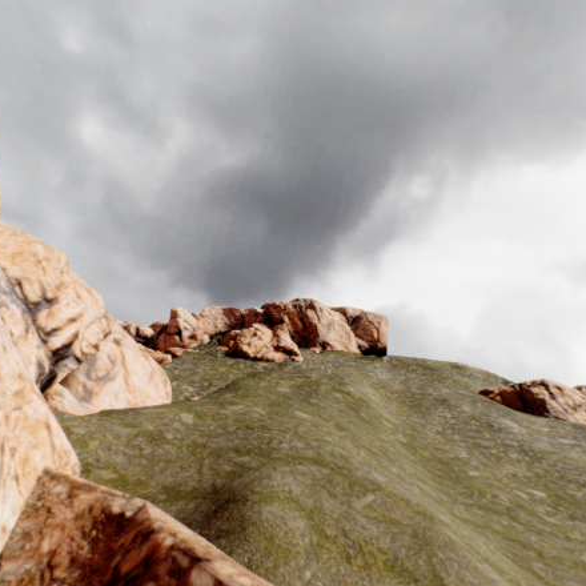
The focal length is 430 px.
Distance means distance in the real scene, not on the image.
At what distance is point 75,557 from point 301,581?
190 inches

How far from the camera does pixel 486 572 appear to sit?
430 inches

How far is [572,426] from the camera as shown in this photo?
151ft

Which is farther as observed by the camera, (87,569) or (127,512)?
(127,512)

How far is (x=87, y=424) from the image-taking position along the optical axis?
16.8 meters

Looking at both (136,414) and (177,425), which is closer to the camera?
(177,425)

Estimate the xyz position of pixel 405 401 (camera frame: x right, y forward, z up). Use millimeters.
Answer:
(12601, 47566, -12476)

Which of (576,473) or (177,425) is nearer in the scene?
(177,425)

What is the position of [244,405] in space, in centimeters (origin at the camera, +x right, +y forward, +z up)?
(-272, 2295, -631)

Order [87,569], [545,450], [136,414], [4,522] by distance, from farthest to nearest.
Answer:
[545,450] → [136,414] → [4,522] → [87,569]

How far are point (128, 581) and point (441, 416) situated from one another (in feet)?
131

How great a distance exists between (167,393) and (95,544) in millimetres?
21200

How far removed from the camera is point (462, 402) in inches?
1967

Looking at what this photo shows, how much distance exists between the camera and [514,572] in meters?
12.3

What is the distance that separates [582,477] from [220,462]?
2616 centimetres

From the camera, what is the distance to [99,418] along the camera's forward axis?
17.9 metres

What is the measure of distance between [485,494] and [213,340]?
59.4 meters

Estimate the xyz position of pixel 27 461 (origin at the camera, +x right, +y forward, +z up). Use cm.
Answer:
(-674, 1020, -430)

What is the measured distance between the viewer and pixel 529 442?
35.1m

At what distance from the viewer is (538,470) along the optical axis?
28779 millimetres

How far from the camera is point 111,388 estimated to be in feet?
74.4

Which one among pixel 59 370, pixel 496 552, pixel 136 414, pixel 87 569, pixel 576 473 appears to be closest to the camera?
pixel 87 569

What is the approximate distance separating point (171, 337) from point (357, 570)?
70.0 m
